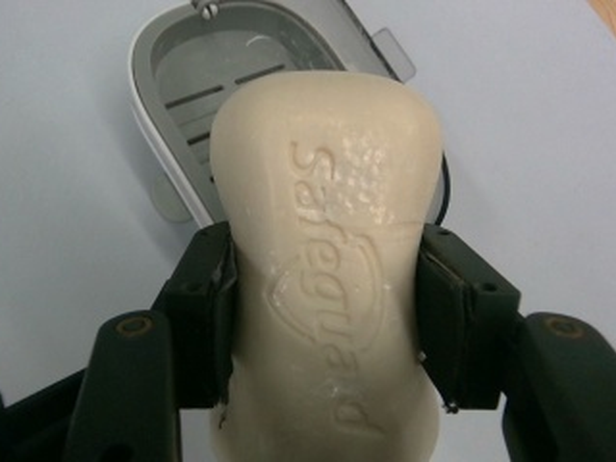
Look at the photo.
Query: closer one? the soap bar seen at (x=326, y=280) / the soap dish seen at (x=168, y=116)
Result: the soap bar
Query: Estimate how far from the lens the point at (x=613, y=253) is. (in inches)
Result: roughly 9.2 in
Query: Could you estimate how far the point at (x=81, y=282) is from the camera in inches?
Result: roughly 7.0 in
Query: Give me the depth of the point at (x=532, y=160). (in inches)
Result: roughly 9.2 in
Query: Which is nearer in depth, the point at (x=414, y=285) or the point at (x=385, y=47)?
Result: the point at (x=414, y=285)
